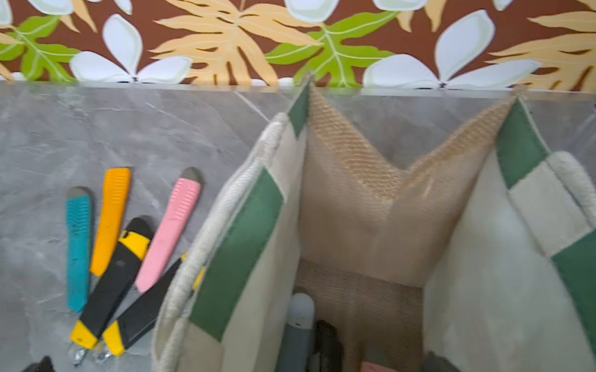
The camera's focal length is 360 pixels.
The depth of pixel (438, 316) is 31.9 cm.
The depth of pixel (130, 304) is 37.7 cm.
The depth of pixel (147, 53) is 55.9 cm.
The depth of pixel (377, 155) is 21.6 cm.
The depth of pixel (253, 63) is 57.5 cm.
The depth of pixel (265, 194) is 20.1 cm.
